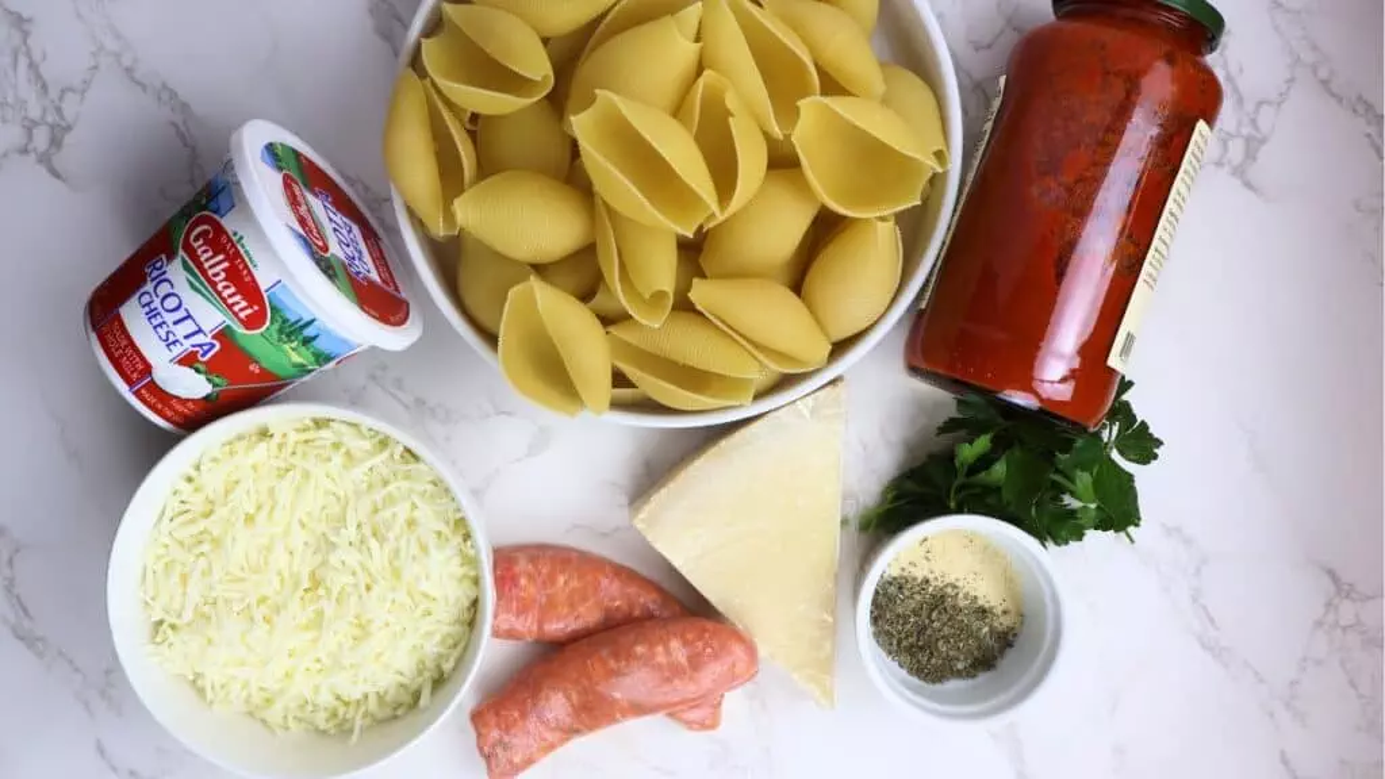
- Measure how far the white ceramic bowl near (240, 728) and the fresh parsley bunch near (1027, 474) are from each other. (Unit: inches) A rough figure will do. Tell me briefly.
- roughly 13 inches
- The ricotta cheese container and pixel (8, 605): which is further from the camera? Answer in a sentence.
- Pixel (8, 605) is further.
- Less than 16 inches from the camera: is that where the raw italian sausage link near (610, 686) is?
- No
- How far is the raw italian sausage link near (610, 686) away from the parmesan cheese wedge near (763, 532) in inches? A rough figure will do. Tell me briefly.
- 4 inches or so.
